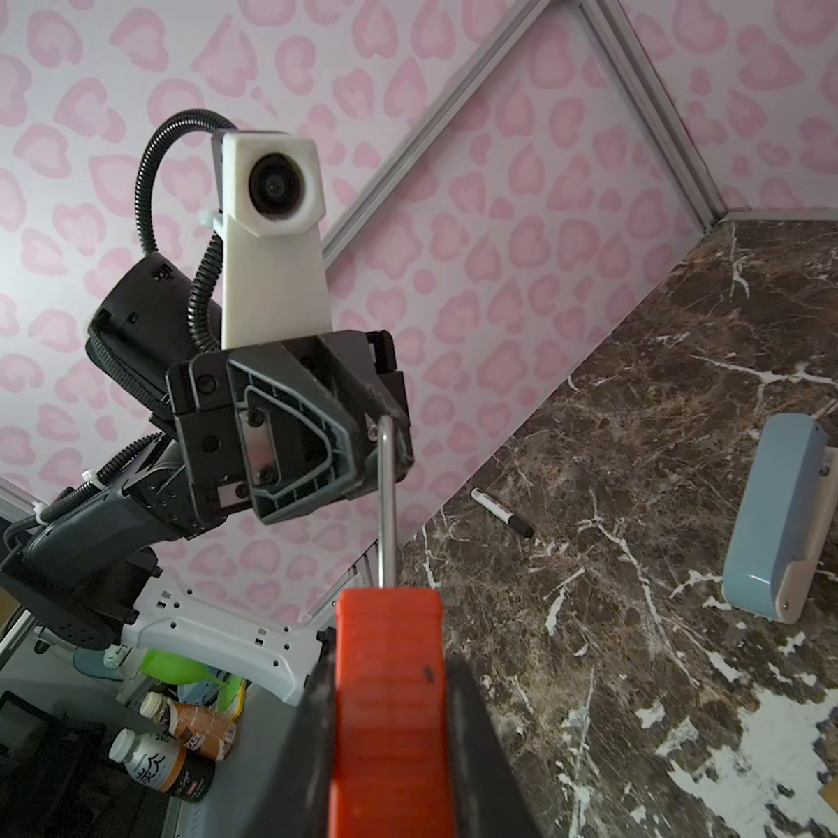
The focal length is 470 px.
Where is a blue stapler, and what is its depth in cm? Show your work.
Pixel: (796, 478)
Opposite edges: (754, 611), (814, 419)
Apparent size = √((814 - 754)² + (611 - 419)²) = 201 px
Physical size ≈ 14.6 cm
Depth = focal length · physical size / apparent size = 470 · 14.6 / 201 = 34.1 cm
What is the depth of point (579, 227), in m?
0.728
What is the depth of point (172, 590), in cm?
48.3
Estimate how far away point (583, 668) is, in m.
0.449
